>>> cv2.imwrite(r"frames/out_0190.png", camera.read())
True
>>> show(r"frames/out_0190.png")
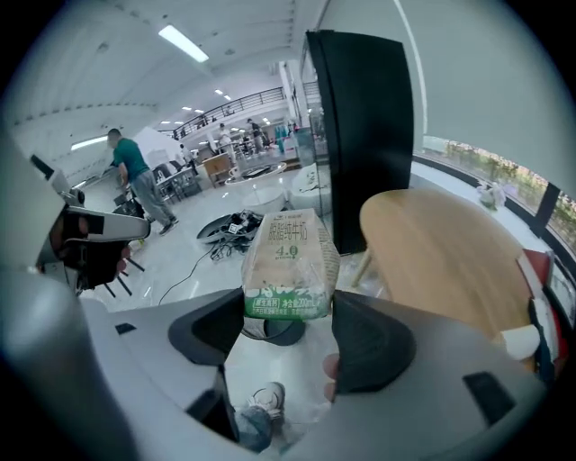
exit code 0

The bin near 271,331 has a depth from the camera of 51.9 cm.
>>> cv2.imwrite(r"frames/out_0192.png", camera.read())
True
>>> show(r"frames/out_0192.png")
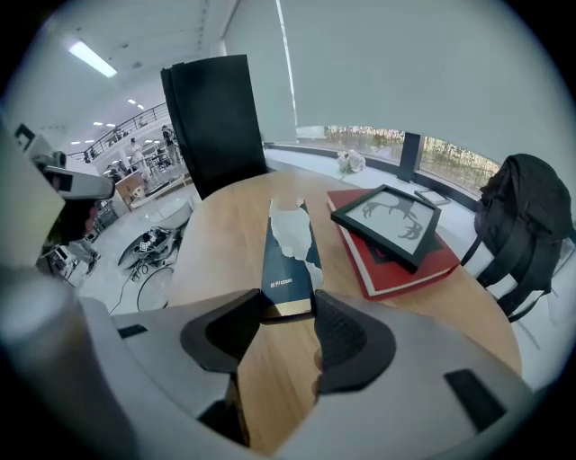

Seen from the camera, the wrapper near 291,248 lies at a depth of 11.1 cm.
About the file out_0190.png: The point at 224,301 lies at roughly 6.5 cm from the camera.
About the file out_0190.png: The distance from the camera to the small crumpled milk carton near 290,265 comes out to 9.5 cm.
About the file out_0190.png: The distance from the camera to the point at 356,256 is 75.2 cm.
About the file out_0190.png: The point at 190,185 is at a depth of 348.6 cm.
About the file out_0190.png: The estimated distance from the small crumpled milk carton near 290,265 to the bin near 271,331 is 60.9 cm.
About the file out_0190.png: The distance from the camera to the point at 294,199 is 124.6 cm.
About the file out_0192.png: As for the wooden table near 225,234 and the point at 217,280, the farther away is the wooden table near 225,234.
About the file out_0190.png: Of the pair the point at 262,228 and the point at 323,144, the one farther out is the point at 323,144.
